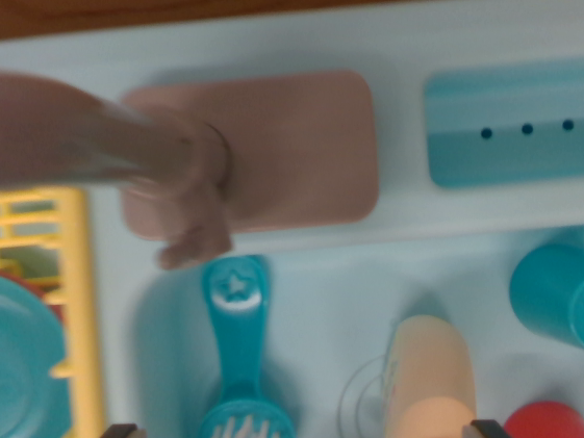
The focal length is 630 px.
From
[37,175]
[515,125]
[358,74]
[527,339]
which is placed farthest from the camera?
[527,339]

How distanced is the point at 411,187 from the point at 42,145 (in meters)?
0.14

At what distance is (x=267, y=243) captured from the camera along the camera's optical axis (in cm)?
21.8

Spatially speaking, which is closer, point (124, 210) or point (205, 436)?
point (124, 210)

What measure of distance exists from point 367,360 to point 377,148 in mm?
109

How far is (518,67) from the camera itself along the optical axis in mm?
220

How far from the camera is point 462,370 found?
22.6 centimetres

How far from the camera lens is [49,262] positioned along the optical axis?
0.28 meters

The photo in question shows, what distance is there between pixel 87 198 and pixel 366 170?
95 mm

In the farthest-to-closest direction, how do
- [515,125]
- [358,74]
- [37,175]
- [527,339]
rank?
[527,339] > [515,125] > [358,74] > [37,175]

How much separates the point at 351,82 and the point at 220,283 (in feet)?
0.38

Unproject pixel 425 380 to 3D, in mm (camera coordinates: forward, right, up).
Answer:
(217, 46, -55)

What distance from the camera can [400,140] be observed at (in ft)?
0.70

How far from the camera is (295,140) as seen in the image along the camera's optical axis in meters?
0.20

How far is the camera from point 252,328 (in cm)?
27.4

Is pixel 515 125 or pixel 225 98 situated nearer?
pixel 225 98

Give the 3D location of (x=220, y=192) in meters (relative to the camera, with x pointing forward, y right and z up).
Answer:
(0.199, -0.022, 0.008)

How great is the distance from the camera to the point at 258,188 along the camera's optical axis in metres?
0.20

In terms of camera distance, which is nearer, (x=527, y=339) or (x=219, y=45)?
(x=219, y=45)

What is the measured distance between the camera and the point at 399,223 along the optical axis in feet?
0.70

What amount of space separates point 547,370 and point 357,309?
85 mm

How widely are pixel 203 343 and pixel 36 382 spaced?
0.07 meters

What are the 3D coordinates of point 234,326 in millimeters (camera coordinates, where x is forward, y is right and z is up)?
(274, -25, -46)
